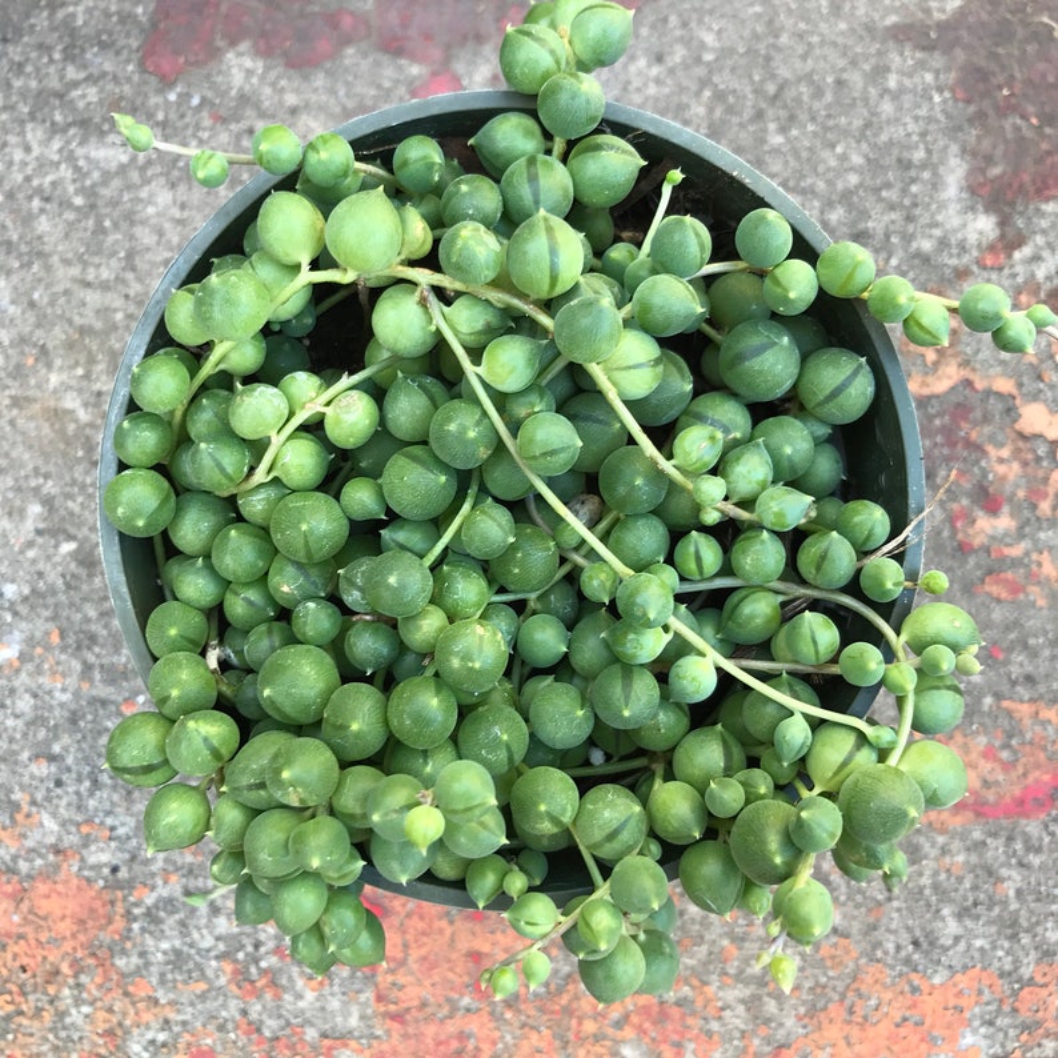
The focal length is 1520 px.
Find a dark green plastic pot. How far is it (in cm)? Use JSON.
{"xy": [712, 199], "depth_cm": 21.5}
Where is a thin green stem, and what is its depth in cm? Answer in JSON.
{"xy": [512, 443], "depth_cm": 18.9}
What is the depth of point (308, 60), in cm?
27.3
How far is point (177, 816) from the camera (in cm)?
19.2
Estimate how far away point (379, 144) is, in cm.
21.0
